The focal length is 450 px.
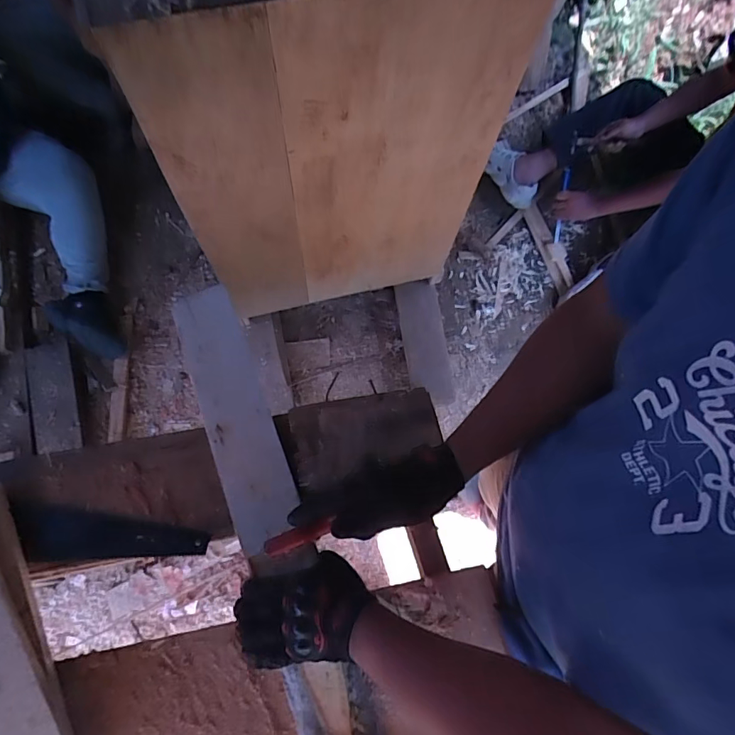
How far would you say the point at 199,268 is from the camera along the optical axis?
1.46m

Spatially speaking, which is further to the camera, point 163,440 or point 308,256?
point 308,256

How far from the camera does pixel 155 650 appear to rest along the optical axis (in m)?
0.53

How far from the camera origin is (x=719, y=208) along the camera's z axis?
0.28 meters

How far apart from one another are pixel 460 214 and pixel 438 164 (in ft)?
0.72

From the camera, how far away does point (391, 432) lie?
61.9 centimetres

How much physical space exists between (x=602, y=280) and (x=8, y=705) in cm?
76.3

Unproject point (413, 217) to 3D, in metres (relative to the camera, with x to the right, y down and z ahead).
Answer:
(0.100, -0.332, 1.003)

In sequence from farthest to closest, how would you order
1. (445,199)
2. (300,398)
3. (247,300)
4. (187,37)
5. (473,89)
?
(300,398)
(247,300)
(445,199)
(473,89)
(187,37)

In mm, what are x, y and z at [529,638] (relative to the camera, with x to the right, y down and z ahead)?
(172, 289, 488)

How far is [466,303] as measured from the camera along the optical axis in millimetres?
1456

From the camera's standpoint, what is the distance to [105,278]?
1.40 metres

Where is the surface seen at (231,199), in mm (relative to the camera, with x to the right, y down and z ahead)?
(-253, -311, 826)

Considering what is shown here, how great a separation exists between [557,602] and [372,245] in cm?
85.0

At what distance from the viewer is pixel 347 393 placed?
134.1cm

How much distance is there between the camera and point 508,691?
13.53 inches

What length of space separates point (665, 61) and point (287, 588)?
2.19 metres

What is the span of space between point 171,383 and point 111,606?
60.5 centimetres

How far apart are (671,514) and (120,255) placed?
1.63m

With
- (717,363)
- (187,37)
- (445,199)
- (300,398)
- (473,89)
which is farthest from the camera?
(300,398)

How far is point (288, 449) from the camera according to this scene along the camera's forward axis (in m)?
0.61

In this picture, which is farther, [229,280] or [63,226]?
[63,226]

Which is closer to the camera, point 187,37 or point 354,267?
point 187,37
